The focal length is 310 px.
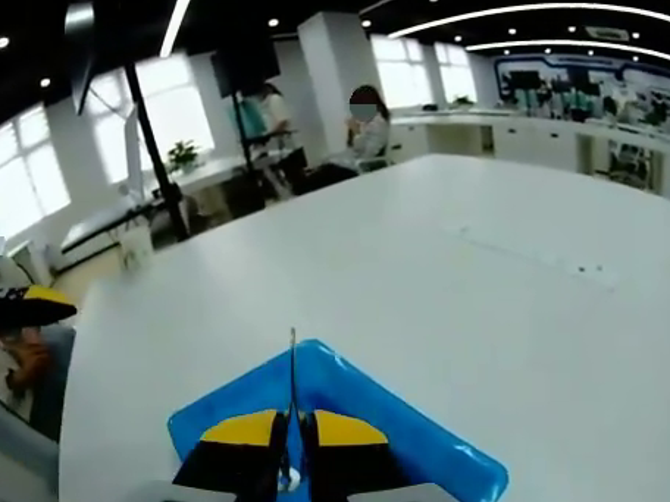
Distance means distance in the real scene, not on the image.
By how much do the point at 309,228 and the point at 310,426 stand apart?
517 millimetres

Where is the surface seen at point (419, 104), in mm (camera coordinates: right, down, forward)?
(1633, -2691, 5175)

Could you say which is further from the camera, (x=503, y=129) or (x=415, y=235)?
(x=503, y=129)

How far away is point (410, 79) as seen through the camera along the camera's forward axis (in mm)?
4950

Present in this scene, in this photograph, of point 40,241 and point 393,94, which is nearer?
point 40,241

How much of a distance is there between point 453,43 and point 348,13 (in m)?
3.285

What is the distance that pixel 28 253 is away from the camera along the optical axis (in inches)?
93.67

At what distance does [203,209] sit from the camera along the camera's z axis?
2.715 meters

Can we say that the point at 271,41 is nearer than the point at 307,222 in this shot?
No

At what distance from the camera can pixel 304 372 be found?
216 millimetres

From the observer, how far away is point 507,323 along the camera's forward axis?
0.874 feet

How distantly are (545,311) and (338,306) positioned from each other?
0.760 feet

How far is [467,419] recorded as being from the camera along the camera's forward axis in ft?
0.613

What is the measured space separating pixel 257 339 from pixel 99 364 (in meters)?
0.218

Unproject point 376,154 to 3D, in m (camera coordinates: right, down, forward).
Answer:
(0.303, -0.668, 2.086)

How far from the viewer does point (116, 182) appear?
3.255 metres

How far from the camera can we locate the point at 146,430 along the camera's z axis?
202mm

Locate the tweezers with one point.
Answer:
(291, 377)
